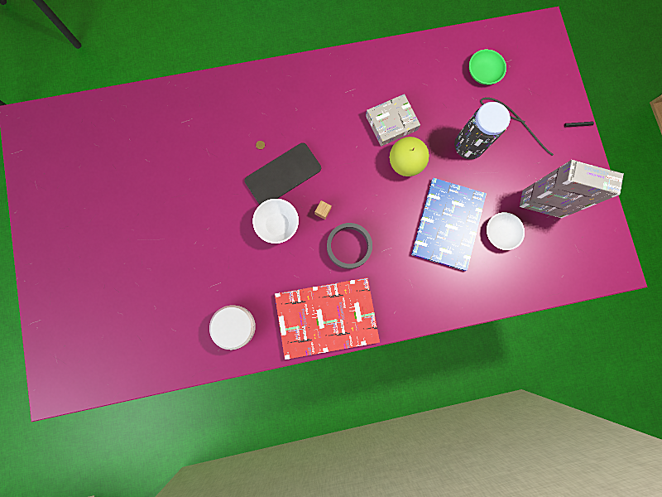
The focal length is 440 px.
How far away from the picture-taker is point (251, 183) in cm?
92.1

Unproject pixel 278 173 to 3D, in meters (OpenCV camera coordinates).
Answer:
(-0.111, -0.158, 0.926)

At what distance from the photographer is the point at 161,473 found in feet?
5.205

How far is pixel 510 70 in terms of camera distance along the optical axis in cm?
98.5

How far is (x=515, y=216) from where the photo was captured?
91.2 cm

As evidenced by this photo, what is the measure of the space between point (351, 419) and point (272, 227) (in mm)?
1007

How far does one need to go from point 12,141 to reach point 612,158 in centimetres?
204.2

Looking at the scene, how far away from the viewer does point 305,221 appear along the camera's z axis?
92.0 centimetres

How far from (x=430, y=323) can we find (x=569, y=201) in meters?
0.354

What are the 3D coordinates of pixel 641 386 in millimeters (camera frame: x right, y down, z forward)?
(1184, 525, 1678)

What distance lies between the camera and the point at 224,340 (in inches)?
33.27

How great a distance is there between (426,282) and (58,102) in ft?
2.865

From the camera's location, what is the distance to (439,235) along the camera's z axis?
91.1 cm

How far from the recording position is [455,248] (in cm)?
90.7

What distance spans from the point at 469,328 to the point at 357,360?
1.470ft

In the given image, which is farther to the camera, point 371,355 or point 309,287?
point 371,355

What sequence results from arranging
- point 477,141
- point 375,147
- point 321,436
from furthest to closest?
point 321,436 → point 375,147 → point 477,141

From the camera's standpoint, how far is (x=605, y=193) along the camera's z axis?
2.508ft

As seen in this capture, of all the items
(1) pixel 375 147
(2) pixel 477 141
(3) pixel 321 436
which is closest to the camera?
(2) pixel 477 141

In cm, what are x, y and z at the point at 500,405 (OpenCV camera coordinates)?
(58.2, 53.9, 151.3)

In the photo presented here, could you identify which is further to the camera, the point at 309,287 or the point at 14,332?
the point at 14,332

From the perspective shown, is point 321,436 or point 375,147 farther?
point 321,436

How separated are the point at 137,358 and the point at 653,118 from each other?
2.131m
